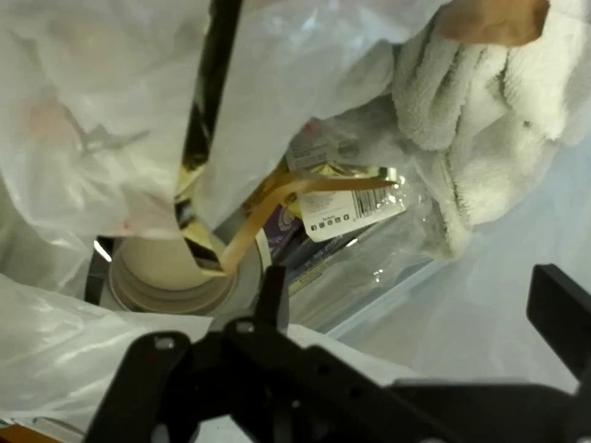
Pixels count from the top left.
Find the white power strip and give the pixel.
Not in this picture.
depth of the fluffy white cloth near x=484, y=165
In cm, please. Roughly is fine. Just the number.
25
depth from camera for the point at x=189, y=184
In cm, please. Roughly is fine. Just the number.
13
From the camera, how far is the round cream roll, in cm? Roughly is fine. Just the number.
25
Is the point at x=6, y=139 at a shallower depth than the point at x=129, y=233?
Yes.
